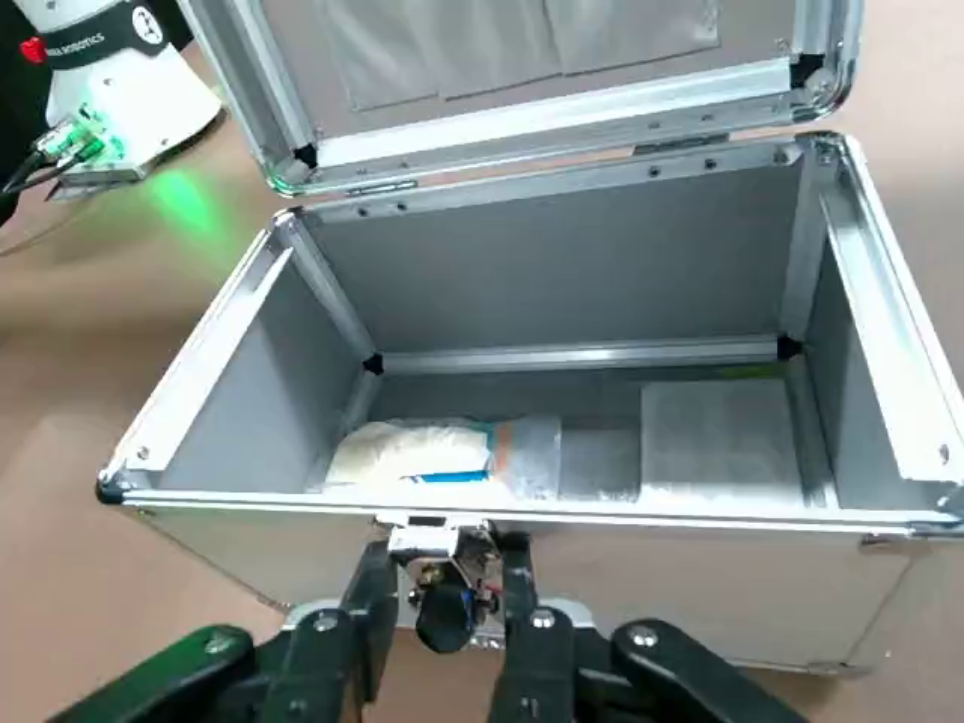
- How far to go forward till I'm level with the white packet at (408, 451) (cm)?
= 13.9
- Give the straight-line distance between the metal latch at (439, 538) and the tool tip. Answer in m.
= 0.018
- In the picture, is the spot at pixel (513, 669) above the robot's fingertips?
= no
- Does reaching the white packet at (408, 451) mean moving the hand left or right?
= left
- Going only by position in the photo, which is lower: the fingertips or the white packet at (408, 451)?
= the fingertips
